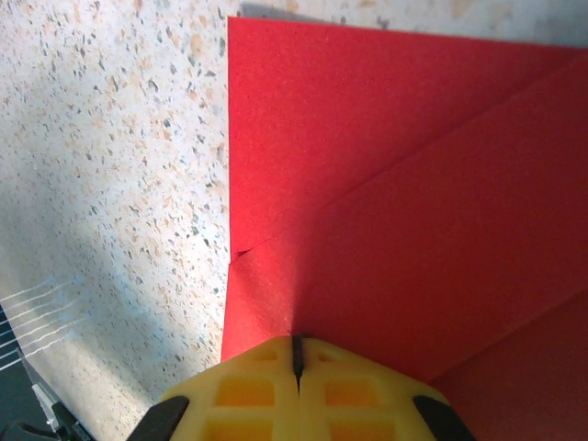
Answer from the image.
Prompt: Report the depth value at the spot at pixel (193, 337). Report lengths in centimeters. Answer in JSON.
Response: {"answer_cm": 13.6}

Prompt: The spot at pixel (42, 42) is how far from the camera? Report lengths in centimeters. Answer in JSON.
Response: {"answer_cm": 13.5}

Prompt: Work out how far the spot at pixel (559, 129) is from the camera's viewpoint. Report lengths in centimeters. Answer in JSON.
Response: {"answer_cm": 4.4}

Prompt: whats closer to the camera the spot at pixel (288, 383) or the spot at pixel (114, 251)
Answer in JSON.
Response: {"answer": "spot at pixel (288, 383)"}

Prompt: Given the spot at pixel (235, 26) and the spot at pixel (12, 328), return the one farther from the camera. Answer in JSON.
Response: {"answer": "spot at pixel (12, 328)"}

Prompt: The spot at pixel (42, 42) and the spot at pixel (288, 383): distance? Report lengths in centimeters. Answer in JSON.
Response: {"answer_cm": 15.3}

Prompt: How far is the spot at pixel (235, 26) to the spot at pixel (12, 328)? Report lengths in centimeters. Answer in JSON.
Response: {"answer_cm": 67.1}

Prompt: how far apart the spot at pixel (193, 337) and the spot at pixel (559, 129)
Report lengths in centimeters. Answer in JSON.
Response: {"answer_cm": 12.9}

